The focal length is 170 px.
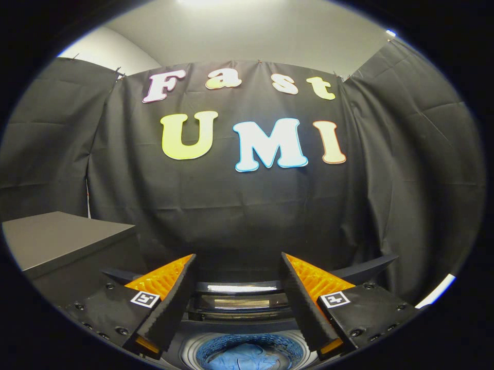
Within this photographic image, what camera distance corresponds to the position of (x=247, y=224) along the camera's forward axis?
770 mm

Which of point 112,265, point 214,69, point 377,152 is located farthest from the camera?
point 214,69

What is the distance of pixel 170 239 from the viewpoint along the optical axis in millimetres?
759

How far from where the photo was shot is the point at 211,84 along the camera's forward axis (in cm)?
86.2

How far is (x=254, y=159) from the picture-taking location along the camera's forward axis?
80.3 cm

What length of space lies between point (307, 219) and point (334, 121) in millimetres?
701

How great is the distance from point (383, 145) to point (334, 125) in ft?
1.064

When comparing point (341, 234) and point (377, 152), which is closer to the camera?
point (377, 152)

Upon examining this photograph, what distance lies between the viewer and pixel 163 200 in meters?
0.769

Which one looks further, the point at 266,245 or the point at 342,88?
the point at 342,88

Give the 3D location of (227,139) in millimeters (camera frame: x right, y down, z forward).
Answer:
(-99, -268, 821)

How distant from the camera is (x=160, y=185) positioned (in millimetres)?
776

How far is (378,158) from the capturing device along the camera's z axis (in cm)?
67.4

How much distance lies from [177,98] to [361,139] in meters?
1.130

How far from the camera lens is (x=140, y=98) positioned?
79.0cm

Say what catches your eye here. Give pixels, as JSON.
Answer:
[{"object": "drum", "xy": [197, 349]}, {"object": "washing machine", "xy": [247, 321]}]

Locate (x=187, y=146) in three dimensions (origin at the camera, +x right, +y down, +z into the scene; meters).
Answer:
(-0.303, -0.230, 0.816)

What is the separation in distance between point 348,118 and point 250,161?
2.435 ft
